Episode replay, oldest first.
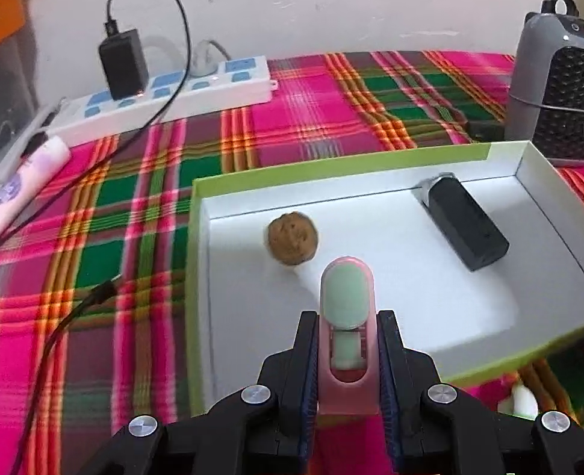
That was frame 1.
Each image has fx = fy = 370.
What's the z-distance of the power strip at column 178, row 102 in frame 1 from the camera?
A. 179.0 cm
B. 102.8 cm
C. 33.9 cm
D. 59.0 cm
C
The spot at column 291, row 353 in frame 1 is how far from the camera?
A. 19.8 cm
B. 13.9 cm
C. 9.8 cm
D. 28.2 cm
C
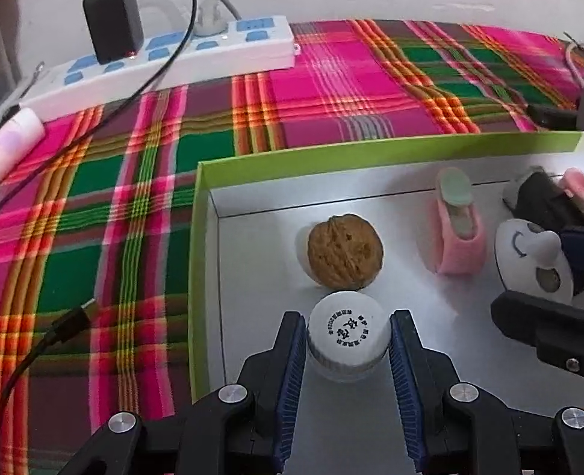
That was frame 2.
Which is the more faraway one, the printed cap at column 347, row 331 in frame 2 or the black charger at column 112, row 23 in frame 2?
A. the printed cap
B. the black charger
B
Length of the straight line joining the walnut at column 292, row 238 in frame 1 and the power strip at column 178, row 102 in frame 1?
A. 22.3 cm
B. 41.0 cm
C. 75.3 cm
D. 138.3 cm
A
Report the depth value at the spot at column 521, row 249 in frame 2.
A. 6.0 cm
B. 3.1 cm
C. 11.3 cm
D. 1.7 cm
C
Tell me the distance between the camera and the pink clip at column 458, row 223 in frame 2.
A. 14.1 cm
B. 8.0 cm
A
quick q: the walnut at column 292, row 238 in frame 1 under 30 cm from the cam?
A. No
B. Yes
B
